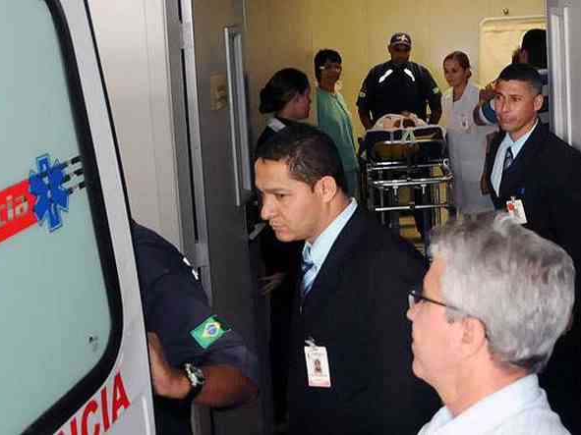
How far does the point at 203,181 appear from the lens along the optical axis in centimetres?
398

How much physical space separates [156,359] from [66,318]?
0.57m

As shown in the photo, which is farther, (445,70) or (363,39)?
(363,39)

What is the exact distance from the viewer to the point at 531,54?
21.6 feet

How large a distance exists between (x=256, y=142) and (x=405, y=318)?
3.60 metres

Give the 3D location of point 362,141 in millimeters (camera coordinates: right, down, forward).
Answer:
(658, -694, 10195)

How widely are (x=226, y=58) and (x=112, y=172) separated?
9.26 feet

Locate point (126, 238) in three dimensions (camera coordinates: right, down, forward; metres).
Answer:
(-0.29, 0.04, 1.93)

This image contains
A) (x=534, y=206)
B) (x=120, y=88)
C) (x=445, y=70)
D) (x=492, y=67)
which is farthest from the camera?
(x=492, y=67)

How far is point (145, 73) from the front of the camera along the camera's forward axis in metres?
3.59

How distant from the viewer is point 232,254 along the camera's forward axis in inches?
182

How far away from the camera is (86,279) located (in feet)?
5.72

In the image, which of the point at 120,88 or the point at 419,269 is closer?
the point at 419,269

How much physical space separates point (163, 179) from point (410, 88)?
8380 millimetres

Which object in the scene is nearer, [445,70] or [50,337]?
[50,337]

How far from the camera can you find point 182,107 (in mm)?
3791

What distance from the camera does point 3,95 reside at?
1.49 metres

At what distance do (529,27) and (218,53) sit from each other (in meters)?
9.70

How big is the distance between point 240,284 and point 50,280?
3.24 m

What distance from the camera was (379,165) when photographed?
904 cm

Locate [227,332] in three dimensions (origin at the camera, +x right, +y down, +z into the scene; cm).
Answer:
(-15, 27, 260)

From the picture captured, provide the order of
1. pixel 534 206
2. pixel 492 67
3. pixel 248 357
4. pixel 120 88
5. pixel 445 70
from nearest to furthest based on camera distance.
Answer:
pixel 248 357
pixel 120 88
pixel 534 206
pixel 445 70
pixel 492 67

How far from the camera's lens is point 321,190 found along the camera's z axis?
10.8ft
